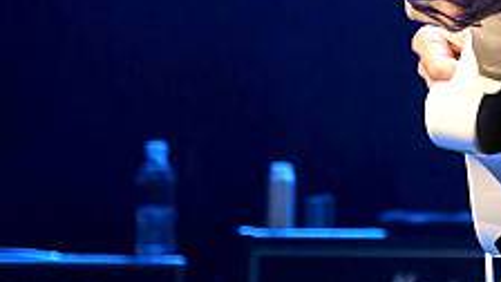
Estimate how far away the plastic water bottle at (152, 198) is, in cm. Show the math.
Opposite edges: (155, 138), (155, 258)
Physical span ≈ 26.0 cm
Span in the image = 258 - 138 = 120 px
Focal length ≈ 4090 px
Depth = focal length * physical span / span in the image = 4090 * 26.0 / 120 = 886.2 cm
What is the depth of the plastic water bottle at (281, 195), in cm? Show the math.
Opposite edges: (282, 159), (281, 230)
Physical span ≈ 14.9 cm
Span in the image = sqrt((282 - 281)^2 + (230 - 159)^2) = 71 px
Depth = focal length * physical span / span in the image = 4090 * 14.9 / 71 = 858.3 cm
